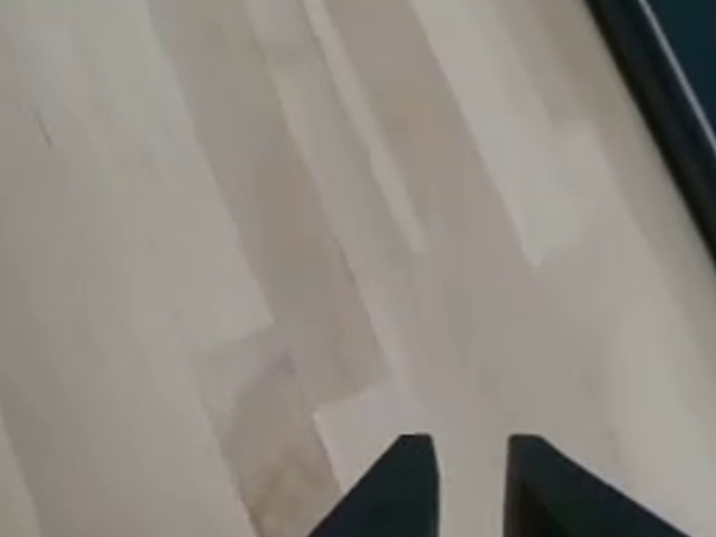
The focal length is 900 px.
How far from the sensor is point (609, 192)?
506 mm

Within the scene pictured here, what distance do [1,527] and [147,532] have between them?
0.227 ft

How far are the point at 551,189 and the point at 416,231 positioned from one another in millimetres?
82

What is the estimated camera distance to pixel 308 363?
18.11 inches

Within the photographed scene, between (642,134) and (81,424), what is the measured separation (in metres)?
0.35

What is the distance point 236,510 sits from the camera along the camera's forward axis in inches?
17.15

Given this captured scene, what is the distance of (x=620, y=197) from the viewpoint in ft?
1.66

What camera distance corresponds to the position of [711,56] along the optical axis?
60.71 inches

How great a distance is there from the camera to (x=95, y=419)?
1.444 ft

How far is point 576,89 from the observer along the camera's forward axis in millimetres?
521

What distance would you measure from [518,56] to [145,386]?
27.9cm

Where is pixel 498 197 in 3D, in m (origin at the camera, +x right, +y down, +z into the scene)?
(0.078, -0.038, 0.497)

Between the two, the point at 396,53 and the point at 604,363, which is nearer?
the point at 604,363

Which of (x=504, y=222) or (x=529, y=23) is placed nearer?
(x=504, y=222)

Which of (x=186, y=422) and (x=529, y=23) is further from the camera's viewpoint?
(x=529, y=23)

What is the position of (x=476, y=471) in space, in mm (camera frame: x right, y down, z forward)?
(62, 105, 454)

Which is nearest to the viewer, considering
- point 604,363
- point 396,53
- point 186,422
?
point 186,422

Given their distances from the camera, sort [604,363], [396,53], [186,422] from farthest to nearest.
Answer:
[396,53] > [604,363] > [186,422]

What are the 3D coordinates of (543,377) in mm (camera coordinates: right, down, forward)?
(99, 58, 472)

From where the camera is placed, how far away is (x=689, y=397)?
1.568 feet

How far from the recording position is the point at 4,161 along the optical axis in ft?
1.55

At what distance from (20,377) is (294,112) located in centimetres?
20.0

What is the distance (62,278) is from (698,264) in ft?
1.13
